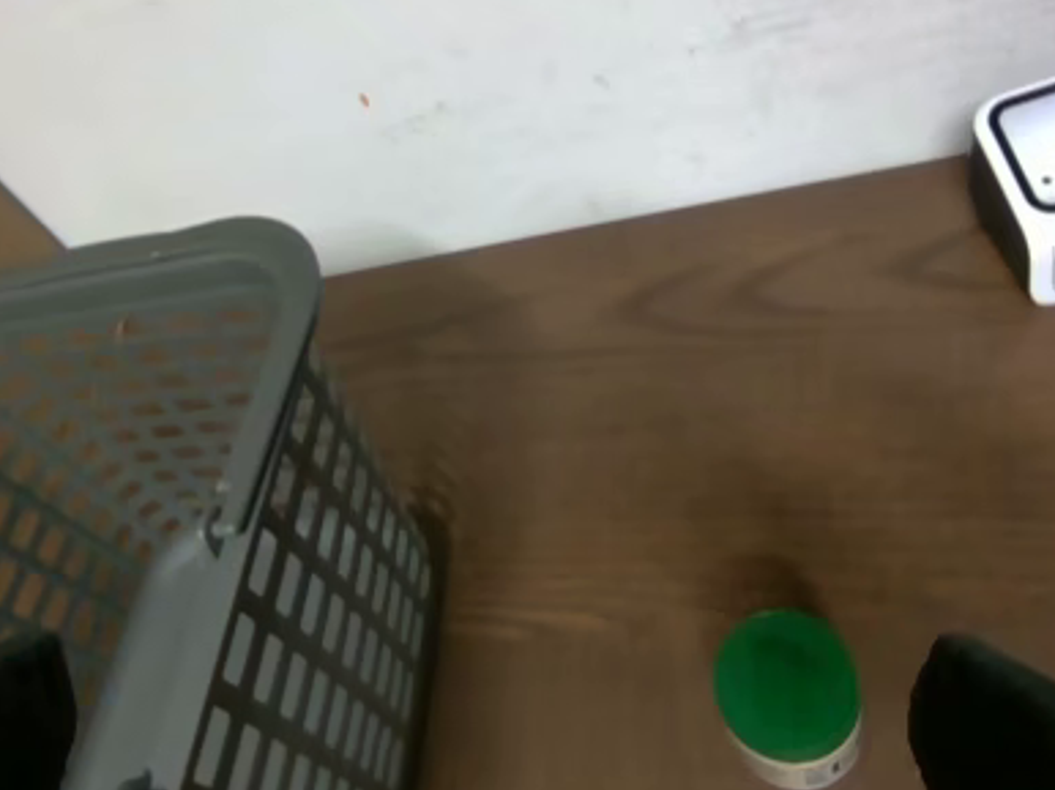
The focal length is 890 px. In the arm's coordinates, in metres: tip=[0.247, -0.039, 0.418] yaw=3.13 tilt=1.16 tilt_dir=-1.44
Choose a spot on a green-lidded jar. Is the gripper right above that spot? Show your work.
Green-lidded jar: pixel (785, 668)
Spot straight below the gripper: below the picture
Gap right in the picture ≈ 0.039 m
Gap up in the picture ≈ 0.118 m
Picture right, in the arm's axes = (cos(yaw), sin(yaw)) = (cos(3.13), sin(3.13)) = (-1.000, 0.012)
Picture up, in the arm's axes = (-sin(yaw), cos(yaw)) = (-0.012, -1.000)
Move = gap right * picture right + gap up * picture up = 0.039 * (-1.000, 0.012) + 0.118 * (-0.012, -1.000) = (-0.040, -0.118) m
New position = tip + move = (0.247, -0.039) + (-0.040, -0.118) = (0.207, -0.157) m
Distance to move = sqrt((-0.040)^2 + (-0.118)^2) = 0.125 m
Lined up (within 0.02 m)? 0.125 >= 0.02, so no
